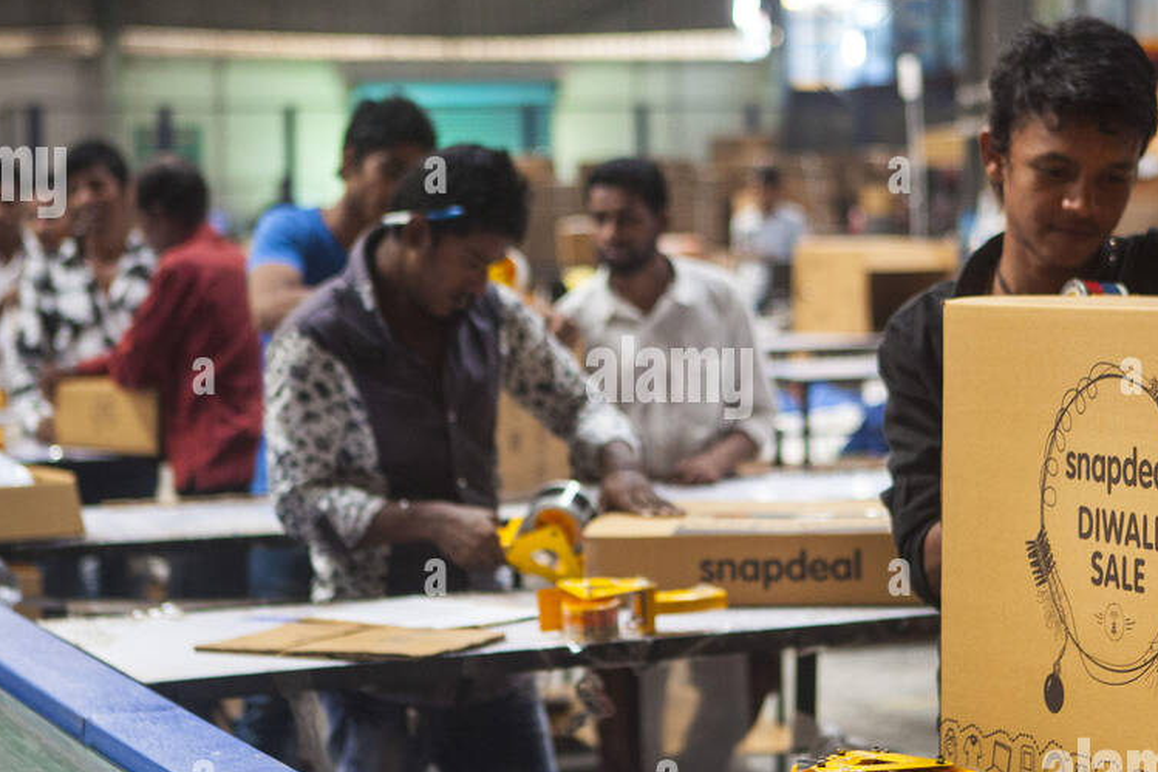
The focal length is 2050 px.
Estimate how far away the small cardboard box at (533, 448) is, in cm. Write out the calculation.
Edge pixels: (508, 394), (508, 502)
Actual size ≈ 26.0 cm
Size in the image = 502 - 394 = 108 px
Depth = focal length · actual size / size in the image = 2050 · 26.0 / 108 = 493.5 cm
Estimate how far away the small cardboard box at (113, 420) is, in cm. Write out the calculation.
Edge pixels: (52, 417), (158, 417)
Actual size ≈ 26.1 cm
Size in the image = 158 - 52 = 106 px
Depth = focal length · actual size / size in the image = 2050 · 26.1 / 106 = 504.8 cm
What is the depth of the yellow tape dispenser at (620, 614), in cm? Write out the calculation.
Edge pixels: (537, 612), (728, 603)
Actual size ≈ 26.7 cm
Size in the image = √((728 - 537)² + (612 - 603)²) = 191 px
Depth = focal length · actual size / size in the image = 2050 · 26.7 / 191 = 286.6 cm
